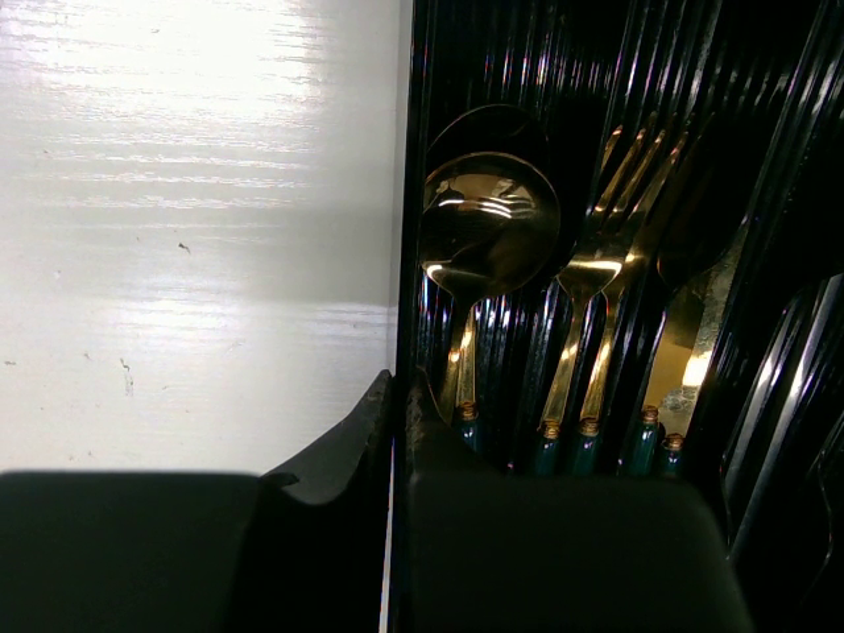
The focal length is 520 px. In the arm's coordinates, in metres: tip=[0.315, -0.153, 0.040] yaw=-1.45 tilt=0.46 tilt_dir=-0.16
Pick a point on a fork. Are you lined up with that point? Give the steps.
Fork: pixel (602, 253)
Where the gripper would land: (393, 336)
Error right in the image: about 0.066 m
Error up in the image: about 0.028 m
Image right, in the arm's axes = (cos(yaw), sin(yaw)) = (cos(-1.45), sin(-1.45)) = (0.121, -0.993)
Image up, in the arm's axes = (-sin(yaw), cos(yaw)) = (0.993, 0.121)
Move = error right * image right + error up * image up = 0.066 * (0.121, -0.993) + 0.028 * (0.993, 0.121) = (0.036, -0.062) m
Target = tip + move = (0.315, -0.153) + (0.036, -0.062) = (0.351, -0.215) m
Distance to move = sqrt(0.036^2 + (-0.062)^2) = 0.072 m
Lined up (within 0.02 m)? 0.072 >= 0.02, so no
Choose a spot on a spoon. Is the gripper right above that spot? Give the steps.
Spoon: pixel (491, 216)
Where the gripper would land: (393, 336)
Error right in the image: about 0.028 m
Error up in the image: about 0.042 m
Image right, in the arm's axes = (cos(yaw), sin(yaw)) = (cos(-1.45), sin(-1.45)) = (0.121, -0.993)
Image up, in the arm's axes = (-sin(yaw), cos(yaw)) = (0.993, 0.121)
Move = error right * image right + error up * image up = 0.028 * (0.121, -0.993) + 0.042 * (0.993, 0.121) = (0.045, -0.023) m
Target = tip + move = (0.315, -0.153) + (0.045, -0.023) = (0.360, -0.176) m
Distance to move = sqrt(0.045^2 + (-0.023)^2) = 0.051 m
Lined up (within 0.02 m)? 0.051 >= 0.02, so no
